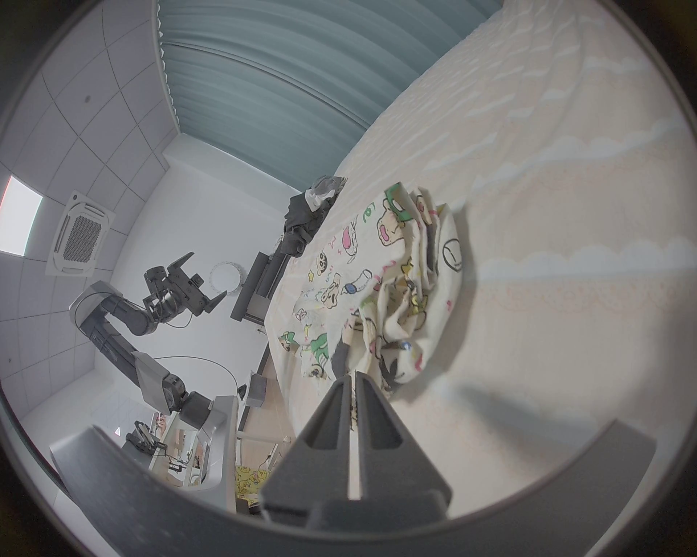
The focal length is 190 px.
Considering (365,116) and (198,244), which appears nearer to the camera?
(365,116)

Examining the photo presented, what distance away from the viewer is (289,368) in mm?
348

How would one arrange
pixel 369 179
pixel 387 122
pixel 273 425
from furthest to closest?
pixel 273 425
pixel 387 122
pixel 369 179

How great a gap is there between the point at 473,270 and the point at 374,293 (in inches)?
2.84

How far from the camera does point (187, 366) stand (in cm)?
215.9

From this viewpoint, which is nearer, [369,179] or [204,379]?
[369,179]

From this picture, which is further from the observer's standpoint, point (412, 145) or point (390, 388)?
point (412, 145)

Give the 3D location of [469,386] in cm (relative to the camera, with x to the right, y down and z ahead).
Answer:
(6.7, 5.9, 8.3)

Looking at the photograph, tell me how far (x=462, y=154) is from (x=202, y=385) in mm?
3629

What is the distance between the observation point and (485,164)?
0.129 meters

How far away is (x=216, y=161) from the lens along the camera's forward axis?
2.194 m

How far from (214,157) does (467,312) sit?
11.419 feet

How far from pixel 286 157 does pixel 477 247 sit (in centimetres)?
262.1

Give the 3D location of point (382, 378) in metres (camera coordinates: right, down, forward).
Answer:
(0.023, 0.065, 0.113)

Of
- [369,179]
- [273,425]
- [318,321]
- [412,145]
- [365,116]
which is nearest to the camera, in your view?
[318,321]

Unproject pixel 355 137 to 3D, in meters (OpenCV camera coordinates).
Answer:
(0.074, -1.339, 1.520)

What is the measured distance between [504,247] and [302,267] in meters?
0.681

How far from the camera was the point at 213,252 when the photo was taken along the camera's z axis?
2.411m

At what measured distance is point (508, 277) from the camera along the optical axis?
9.0 cm

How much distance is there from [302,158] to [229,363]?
3.078 meters

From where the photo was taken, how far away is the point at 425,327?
4.42 inches

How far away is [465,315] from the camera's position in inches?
4.21

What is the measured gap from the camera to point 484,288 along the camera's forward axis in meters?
0.102
